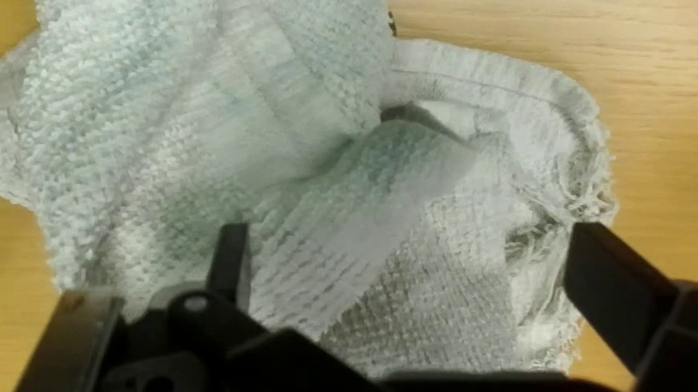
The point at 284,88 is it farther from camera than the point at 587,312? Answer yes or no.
yes
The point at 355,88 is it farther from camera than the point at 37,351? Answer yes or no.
yes
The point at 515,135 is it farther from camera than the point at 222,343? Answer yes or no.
yes
